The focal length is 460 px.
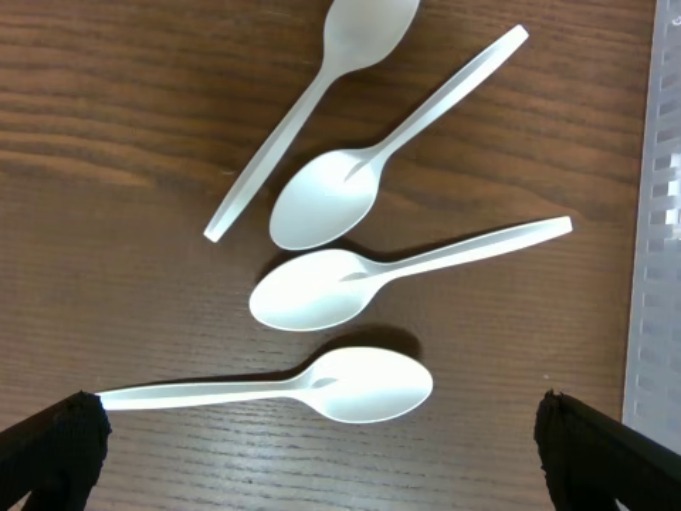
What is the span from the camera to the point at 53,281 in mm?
222

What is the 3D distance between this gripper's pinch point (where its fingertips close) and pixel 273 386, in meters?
0.141

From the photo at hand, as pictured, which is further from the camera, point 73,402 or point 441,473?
point 441,473

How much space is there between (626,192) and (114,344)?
275 mm

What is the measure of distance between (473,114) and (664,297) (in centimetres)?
12.6

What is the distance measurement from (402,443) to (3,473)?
0.202m

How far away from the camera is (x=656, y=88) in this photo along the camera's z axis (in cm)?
24.2

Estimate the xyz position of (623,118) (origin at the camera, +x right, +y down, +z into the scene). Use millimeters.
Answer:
(147, -72, 246)

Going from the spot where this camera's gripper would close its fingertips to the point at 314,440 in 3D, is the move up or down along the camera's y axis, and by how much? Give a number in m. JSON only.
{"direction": "down", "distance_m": 0.060}

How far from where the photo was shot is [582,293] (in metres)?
0.245

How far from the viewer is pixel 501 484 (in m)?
0.242

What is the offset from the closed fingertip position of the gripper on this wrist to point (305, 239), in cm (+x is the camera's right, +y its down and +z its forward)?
(-1.1, -4.2, 12.8)

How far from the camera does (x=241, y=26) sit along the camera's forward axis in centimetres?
22.9

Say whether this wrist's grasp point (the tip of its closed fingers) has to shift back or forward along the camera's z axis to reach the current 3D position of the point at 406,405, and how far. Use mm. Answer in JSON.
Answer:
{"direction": "forward", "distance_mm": 129}

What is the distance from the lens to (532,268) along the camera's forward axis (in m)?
0.243

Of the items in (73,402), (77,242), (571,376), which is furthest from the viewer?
(571,376)

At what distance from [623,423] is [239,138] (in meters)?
0.246

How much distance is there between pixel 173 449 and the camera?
0.228m

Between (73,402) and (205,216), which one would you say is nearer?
(73,402)

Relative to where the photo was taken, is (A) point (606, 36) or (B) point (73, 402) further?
(A) point (606, 36)

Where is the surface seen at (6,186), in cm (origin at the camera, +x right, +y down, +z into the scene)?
(-16.6, -3.4, 21.9)

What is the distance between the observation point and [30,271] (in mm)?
221

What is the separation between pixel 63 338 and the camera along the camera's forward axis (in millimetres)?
222

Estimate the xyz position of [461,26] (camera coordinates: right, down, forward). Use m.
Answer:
(0.062, -0.117, 0.238)

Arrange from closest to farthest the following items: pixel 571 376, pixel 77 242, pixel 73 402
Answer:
1. pixel 73 402
2. pixel 77 242
3. pixel 571 376

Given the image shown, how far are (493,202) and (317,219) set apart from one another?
9.2cm

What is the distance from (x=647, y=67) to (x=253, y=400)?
0.880ft
